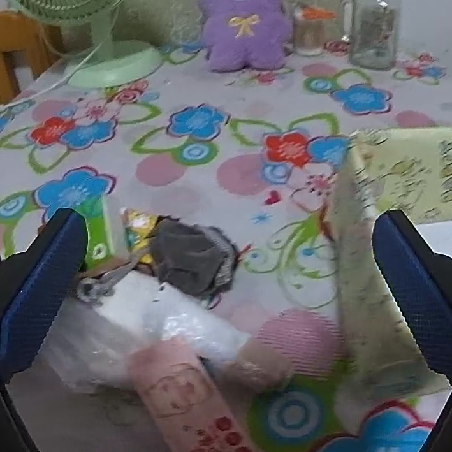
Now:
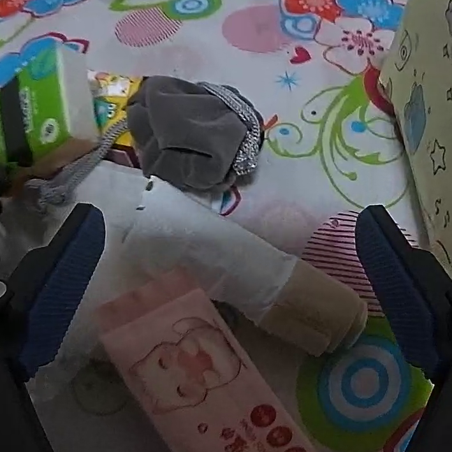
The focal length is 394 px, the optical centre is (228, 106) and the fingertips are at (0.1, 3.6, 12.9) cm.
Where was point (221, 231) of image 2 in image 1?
[203, 316]
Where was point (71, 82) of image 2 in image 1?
[112, 220]
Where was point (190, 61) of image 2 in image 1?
[191, 200]
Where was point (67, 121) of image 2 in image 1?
[111, 246]
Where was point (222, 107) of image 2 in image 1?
[208, 243]
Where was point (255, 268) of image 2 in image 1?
[222, 338]
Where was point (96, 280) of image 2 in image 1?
[126, 342]
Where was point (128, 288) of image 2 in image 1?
[147, 345]
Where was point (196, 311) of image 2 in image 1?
[186, 360]
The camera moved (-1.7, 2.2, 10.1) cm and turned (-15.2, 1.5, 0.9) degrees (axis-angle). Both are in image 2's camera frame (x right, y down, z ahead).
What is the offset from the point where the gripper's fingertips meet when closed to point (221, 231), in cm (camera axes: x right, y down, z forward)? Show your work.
In image 1: (203, 316)
Lens distortion: too large to triangulate
Estimated depth: about 13.7 cm
Right of the camera: about -0.3 cm
Down from the camera: about 4.5 cm
Offset = (right, down, depth) - fingertips = (-0.3, 4.5, 13.7) - (0.1, 3.6, 12.9) = (-0.4, 0.9, 0.8) cm
Between the fingers? maybe
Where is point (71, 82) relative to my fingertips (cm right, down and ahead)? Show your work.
In image 1: (112, 220)
Lens distortion: too large to triangulate
Estimated depth: about 16.7 cm
Right of the camera: about -7.1 cm
Down from the camera: about -1.1 cm
Offset = (right, down, depth) - fingertips = (-7.1, -1.1, 16.7) - (0.1, 3.6, 12.9) = (-7.2, -4.7, 3.8) cm
Between the fingers? no
